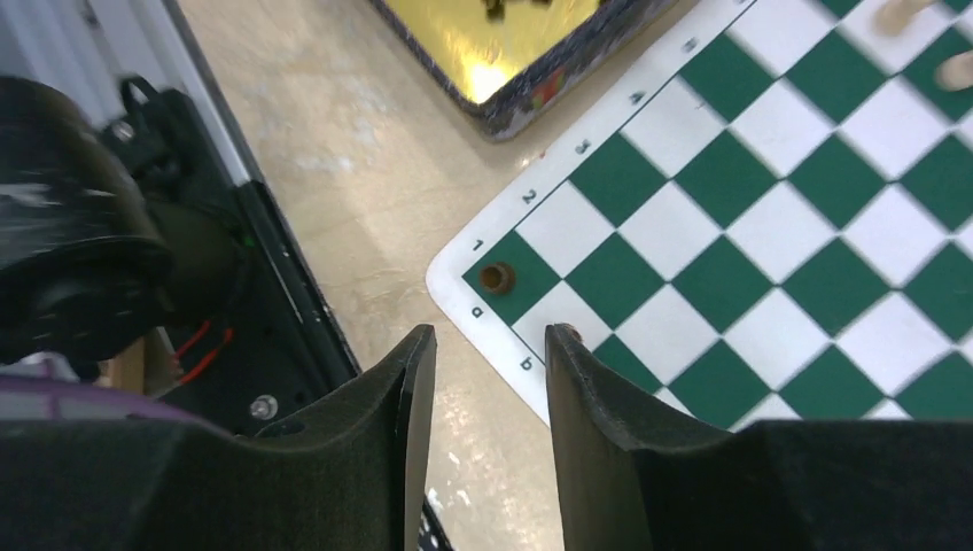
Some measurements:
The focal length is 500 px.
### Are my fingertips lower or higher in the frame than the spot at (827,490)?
The fingertips are higher in the frame.

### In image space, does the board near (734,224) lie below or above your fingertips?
The board near (734,224) appears above the fingertips in the 2D image.

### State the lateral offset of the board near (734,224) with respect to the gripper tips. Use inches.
4.8 in right, more or less.

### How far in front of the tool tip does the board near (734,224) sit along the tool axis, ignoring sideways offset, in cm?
I'd say 9.6 cm.

